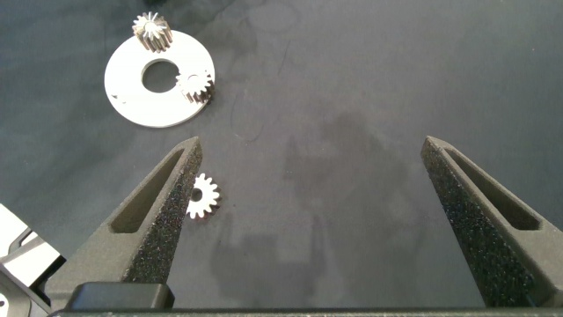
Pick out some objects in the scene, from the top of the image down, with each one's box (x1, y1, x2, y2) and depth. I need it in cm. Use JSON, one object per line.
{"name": "small metal gear", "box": [132, 11, 172, 53], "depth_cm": 35.1}
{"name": "white ring plate", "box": [105, 30, 215, 128], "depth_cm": 36.2}
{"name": "small metal gear", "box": [177, 70, 215, 103], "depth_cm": 34.1}
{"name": "small metal gear", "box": [186, 173, 220, 219], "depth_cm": 32.1}

